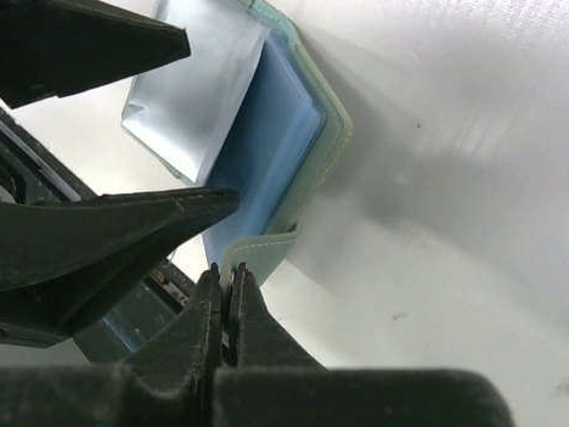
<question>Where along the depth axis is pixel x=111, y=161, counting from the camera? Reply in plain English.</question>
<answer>Pixel x=111, y=161 is at a depth of 12.2 in.</answer>
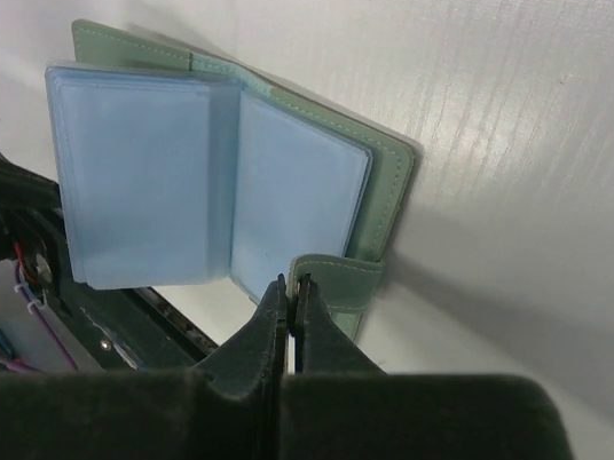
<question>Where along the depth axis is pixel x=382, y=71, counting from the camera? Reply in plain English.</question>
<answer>Pixel x=382, y=71 is at a depth of 5.3 in.</answer>
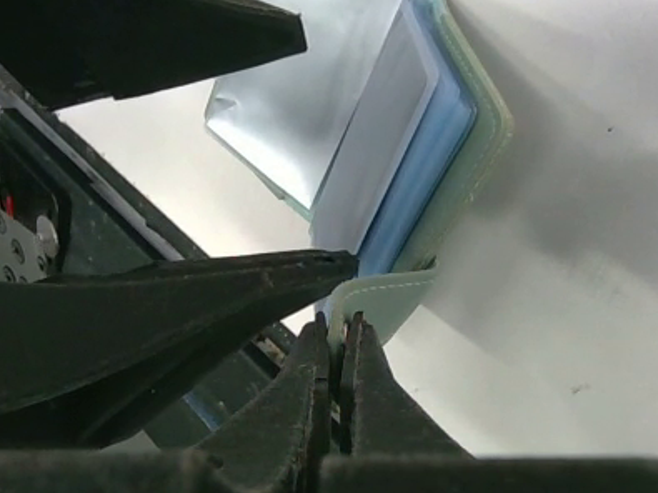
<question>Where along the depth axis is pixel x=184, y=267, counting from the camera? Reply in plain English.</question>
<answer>Pixel x=184, y=267 is at a depth of 5.3 in.</answer>
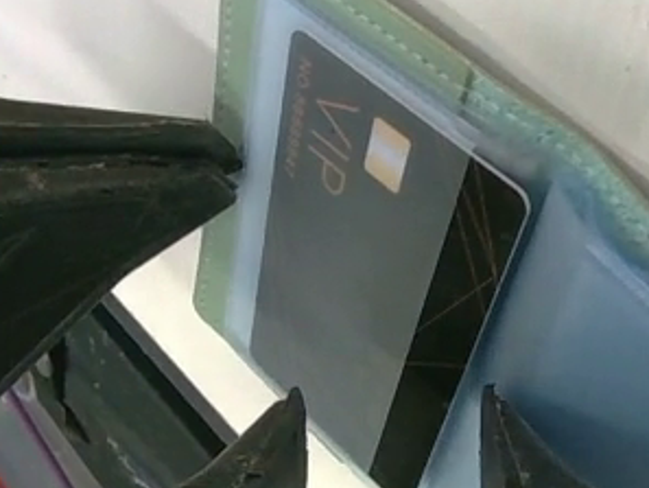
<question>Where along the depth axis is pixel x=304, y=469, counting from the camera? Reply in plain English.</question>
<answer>Pixel x=304, y=469 is at a depth of 5.7 in.</answer>
